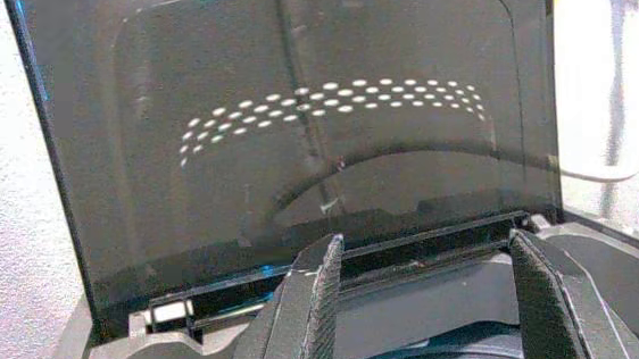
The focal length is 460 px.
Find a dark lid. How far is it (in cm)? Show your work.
Location: (258, 89)
Edges: (47, 129), (549, 4)
Apparent span = √((549 − 47)² + (129 − 4)²) = 517 px
Real span ≈ 43.1 cm
Distance from the camera = focal length × real span ÷ apparent span = 460 × 43.1 ÷ 517 = 38.3 cm
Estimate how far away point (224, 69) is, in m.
0.341
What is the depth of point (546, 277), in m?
0.085
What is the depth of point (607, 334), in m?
0.072
